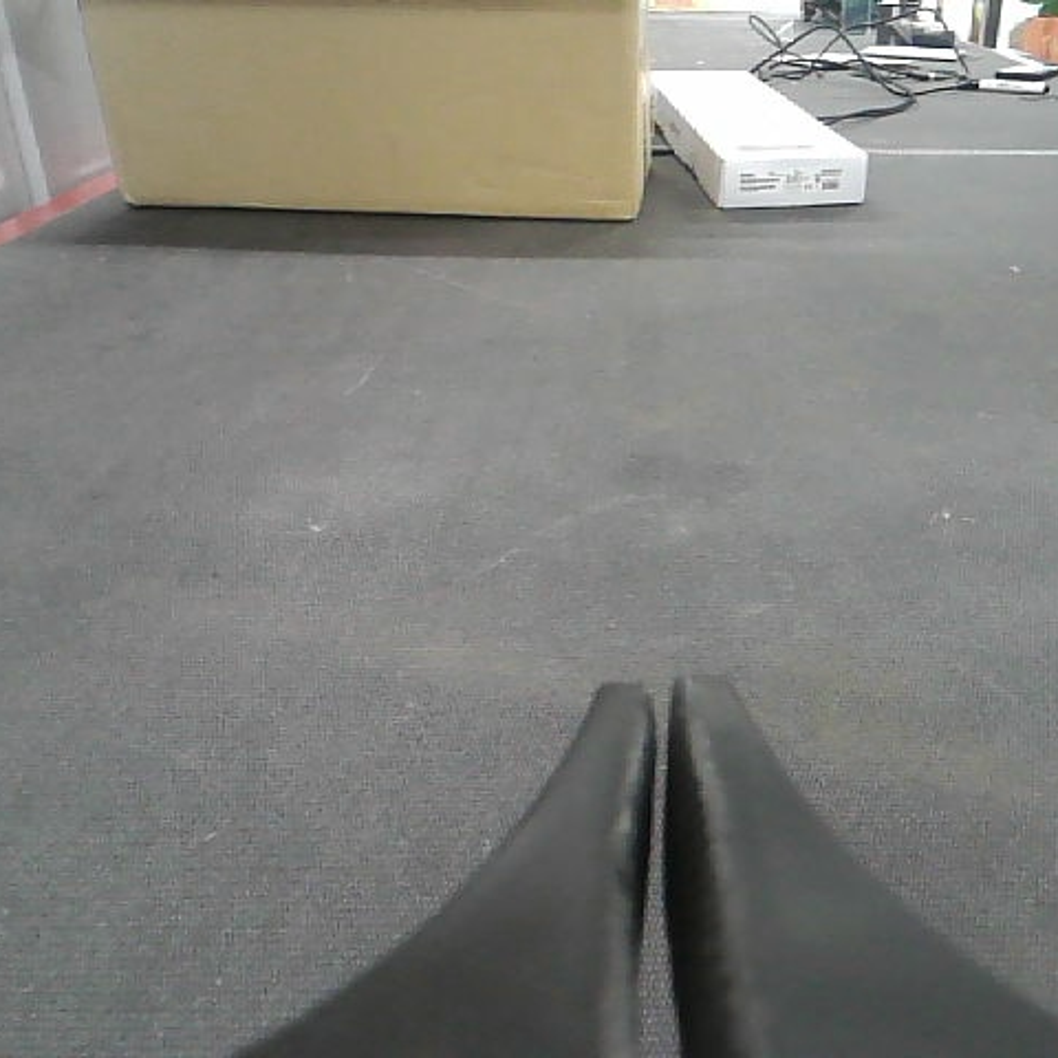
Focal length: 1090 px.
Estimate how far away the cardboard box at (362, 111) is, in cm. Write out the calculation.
True size ≈ 44.5 cm
Edges: (104, 111), (644, 111)
Size in pixels = 644 - 104 = 540 px
Distance = focal length × true size / size in pixels = 1090 × 44.5 / 540 = 89.8 cm
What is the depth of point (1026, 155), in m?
1.26
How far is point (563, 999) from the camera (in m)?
0.06
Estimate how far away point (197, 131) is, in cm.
93.6
